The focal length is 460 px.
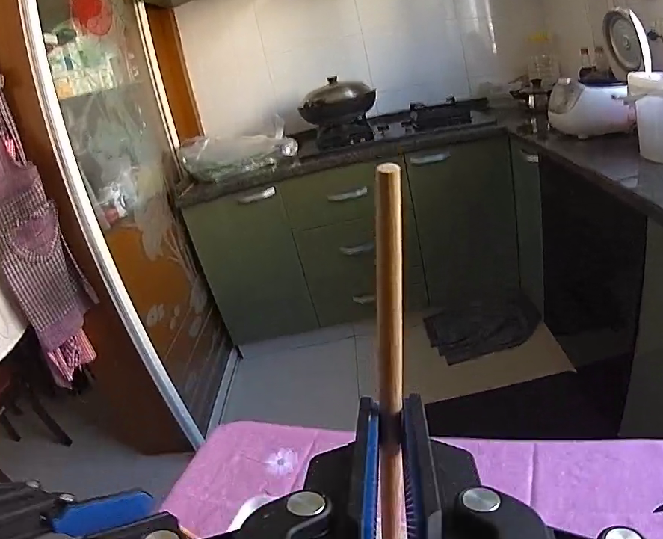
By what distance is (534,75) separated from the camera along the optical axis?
1.831m

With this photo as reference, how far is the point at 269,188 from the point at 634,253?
4.155 feet

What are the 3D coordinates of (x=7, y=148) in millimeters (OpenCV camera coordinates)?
(-935, -358, 1045)

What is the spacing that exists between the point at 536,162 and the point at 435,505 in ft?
4.909

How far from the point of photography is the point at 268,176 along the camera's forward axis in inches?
66.80

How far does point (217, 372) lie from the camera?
1.839 m

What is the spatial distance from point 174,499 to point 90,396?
1.948 meters

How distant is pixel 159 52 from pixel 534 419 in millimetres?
2056

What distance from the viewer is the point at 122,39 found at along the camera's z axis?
146.5 centimetres

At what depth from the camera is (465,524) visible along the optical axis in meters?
0.072

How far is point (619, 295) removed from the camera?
0.980 metres

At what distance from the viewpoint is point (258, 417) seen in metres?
1.704

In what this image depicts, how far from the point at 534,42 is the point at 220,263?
5.833 feet

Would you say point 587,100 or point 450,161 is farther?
point 450,161

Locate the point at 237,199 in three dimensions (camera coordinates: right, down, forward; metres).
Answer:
(-0.361, -0.266, 1.726)

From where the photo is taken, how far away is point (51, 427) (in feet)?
5.745

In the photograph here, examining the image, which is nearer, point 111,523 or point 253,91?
point 111,523

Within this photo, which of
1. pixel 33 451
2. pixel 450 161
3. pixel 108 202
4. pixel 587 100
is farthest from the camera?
pixel 33 451

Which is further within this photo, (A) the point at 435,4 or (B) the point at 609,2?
(A) the point at 435,4

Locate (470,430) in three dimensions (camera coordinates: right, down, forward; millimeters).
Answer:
(439, 512, 1361)

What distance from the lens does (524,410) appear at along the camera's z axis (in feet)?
4.476

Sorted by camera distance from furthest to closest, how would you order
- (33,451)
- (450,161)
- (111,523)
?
(33,451) → (450,161) → (111,523)

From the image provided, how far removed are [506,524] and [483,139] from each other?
67.17 inches
